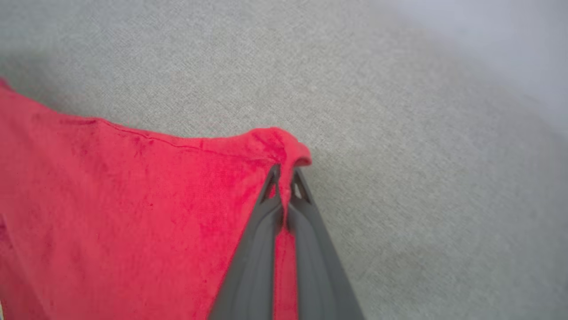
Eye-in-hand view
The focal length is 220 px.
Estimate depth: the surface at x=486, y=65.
0.239 metres
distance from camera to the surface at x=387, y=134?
0.200 metres
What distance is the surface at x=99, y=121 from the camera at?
0.191 metres
